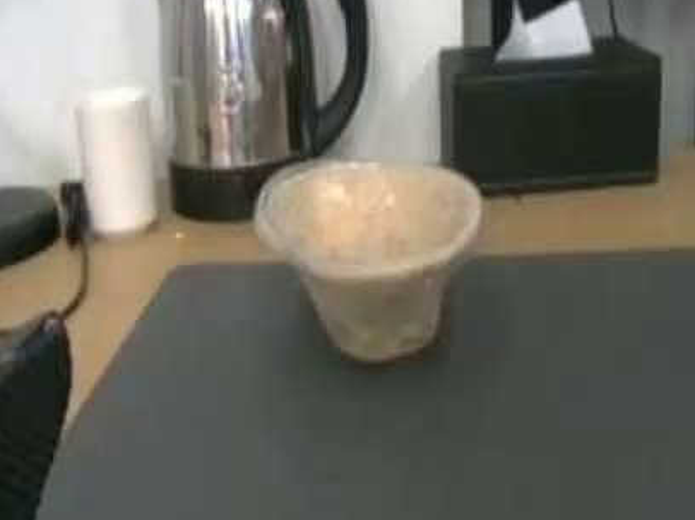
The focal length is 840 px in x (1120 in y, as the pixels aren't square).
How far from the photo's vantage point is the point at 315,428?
1.495 ft

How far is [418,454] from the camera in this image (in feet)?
1.406

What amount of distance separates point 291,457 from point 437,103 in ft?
1.694

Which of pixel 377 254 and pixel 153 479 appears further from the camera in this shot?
pixel 377 254

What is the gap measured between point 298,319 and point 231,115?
9.31 inches

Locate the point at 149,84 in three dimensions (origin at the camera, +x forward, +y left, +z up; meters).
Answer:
(0.917, 0.217, 0.145)

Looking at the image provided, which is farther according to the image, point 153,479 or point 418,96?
point 418,96

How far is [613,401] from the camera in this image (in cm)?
45.5

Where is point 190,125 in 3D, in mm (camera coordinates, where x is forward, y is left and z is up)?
(774, 144, 93)

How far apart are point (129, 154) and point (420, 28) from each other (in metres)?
0.321

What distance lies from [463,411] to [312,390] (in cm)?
8.9

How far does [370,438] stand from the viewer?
0.442 meters

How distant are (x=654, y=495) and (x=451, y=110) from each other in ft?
1.443

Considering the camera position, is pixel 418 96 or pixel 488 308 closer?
pixel 488 308

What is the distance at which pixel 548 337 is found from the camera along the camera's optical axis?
529mm

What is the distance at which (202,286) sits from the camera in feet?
2.123

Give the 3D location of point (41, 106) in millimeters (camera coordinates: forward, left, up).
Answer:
(935, 343, 129)

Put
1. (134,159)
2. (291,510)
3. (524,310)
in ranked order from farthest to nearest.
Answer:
(134,159), (524,310), (291,510)

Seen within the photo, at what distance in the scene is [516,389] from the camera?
47.6 cm

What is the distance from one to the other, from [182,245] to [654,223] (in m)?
0.404

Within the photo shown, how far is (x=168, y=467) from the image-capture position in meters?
0.433

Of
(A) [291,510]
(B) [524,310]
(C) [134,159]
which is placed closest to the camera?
(A) [291,510]

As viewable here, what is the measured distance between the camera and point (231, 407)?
0.481 meters
